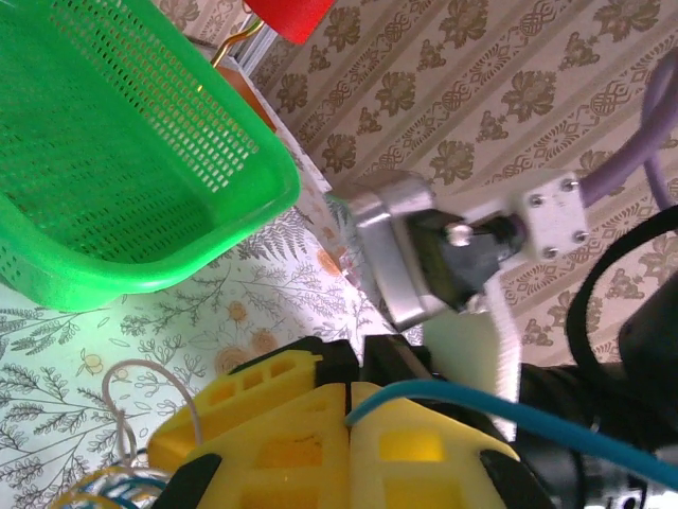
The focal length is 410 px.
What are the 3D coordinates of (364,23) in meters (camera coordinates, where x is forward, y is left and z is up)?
(0.643, -0.035, 0.363)

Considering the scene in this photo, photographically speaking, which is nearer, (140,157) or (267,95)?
(140,157)

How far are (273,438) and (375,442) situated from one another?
0.018m

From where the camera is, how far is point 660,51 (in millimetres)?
486

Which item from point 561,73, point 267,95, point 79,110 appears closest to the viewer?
point 79,110

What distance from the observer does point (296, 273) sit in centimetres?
46.9

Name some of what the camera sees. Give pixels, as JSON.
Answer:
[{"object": "cables", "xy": [509, 407]}]

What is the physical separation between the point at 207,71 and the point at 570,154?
46.5 cm

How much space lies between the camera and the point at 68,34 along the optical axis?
40.8cm

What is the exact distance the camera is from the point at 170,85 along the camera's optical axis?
405 mm

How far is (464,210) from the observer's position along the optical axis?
0.102 metres

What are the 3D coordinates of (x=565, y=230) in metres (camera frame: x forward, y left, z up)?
(0.101, -0.055, 0.006)

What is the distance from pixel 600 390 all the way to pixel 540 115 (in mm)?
505

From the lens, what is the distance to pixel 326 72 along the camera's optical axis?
0.692m

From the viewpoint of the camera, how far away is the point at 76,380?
256 millimetres

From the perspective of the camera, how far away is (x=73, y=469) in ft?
0.752

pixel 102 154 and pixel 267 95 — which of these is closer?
pixel 102 154

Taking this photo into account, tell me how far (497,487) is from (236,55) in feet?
2.659
